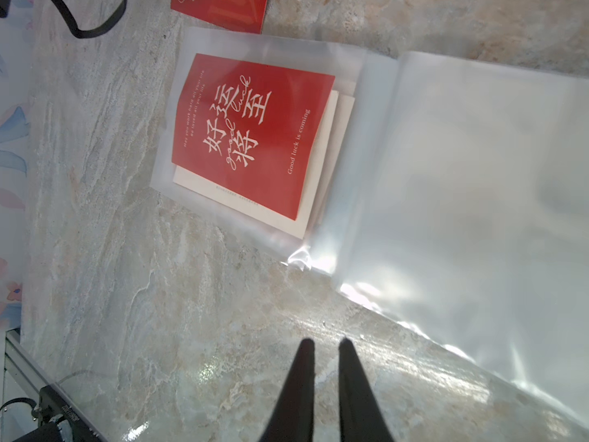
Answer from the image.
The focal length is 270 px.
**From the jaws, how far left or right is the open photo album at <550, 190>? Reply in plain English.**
I need to move sideways to line up with the open photo album at <550, 190>, and the move is 0.109m right.

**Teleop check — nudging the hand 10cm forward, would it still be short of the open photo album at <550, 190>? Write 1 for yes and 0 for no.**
0

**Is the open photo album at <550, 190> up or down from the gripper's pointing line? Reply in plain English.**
To aim directly at the open photo album at <550, 190>, the end effector must shift, in its own frame, up.

